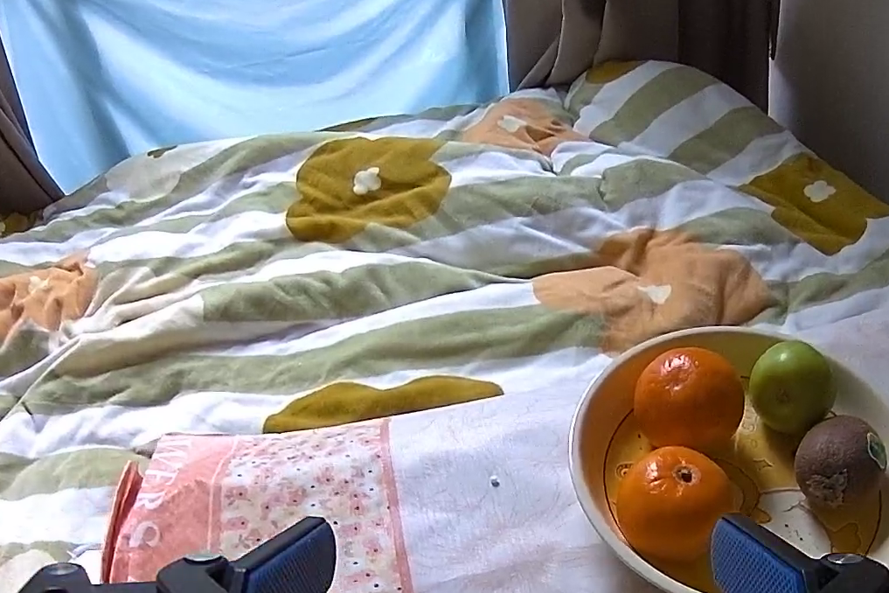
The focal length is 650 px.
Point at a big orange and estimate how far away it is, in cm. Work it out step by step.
Position in the image: (691, 402)
Opposite edges: (634, 392), (744, 403)
Span in the image = sqrt((744 - 634)^2 + (403 - 392)^2) = 111 px
Physical span ≈ 6.1 cm
Depth = focal length * physical span / span in the image = 650 * 6.1 / 111 = 35.7 cm
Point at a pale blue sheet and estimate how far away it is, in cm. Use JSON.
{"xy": [312, 0], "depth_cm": 121.0}
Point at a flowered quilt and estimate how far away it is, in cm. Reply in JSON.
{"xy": [453, 256], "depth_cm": 83.7}
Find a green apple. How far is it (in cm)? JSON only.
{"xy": [793, 379], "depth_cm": 34.1}
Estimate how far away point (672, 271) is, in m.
0.788
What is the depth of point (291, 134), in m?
1.025
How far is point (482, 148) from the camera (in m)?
0.942
